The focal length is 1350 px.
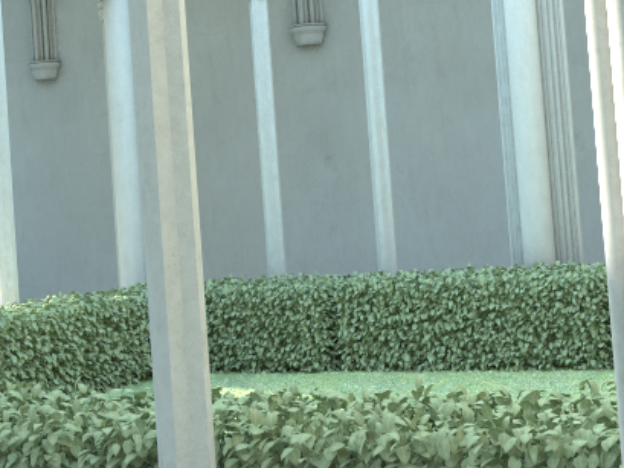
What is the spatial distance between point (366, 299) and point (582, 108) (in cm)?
559

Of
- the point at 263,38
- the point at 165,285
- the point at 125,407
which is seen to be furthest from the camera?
the point at 263,38

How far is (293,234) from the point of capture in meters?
18.8

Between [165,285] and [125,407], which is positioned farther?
[125,407]

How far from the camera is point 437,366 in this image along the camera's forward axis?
12.1 m

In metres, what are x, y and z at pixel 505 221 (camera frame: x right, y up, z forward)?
(2.48, 0.16, 17.26)

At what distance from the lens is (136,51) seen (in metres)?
4.40

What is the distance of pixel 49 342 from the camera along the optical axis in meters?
11.8

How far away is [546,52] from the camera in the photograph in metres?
12.4

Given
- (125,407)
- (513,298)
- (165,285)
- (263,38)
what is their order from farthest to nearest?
(263,38) → (513,298) → (125,407) → (165,285)

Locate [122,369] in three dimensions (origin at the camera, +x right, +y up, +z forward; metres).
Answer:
(-1.77, -1.27, 12.92)

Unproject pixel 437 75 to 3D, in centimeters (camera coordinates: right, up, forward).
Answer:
(164, 208, 1760)

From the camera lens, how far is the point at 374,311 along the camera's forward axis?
1238cm

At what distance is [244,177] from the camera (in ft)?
62.7

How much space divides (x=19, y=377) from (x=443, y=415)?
7.48 metres

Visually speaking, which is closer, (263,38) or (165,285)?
(165,285)

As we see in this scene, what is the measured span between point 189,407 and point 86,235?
1636 centimetres

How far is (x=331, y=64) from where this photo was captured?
60.2 feet

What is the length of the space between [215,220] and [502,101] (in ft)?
24.4

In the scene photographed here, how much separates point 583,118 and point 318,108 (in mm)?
3767

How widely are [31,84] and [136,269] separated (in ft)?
23.7

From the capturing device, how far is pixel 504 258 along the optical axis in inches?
681
